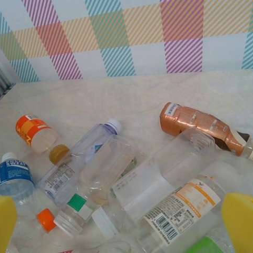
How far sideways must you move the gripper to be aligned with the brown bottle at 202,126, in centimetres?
13.3 cm to the right to line up with the brown bottle at 202,126.

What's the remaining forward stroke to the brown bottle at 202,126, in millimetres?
It's 220 mm.

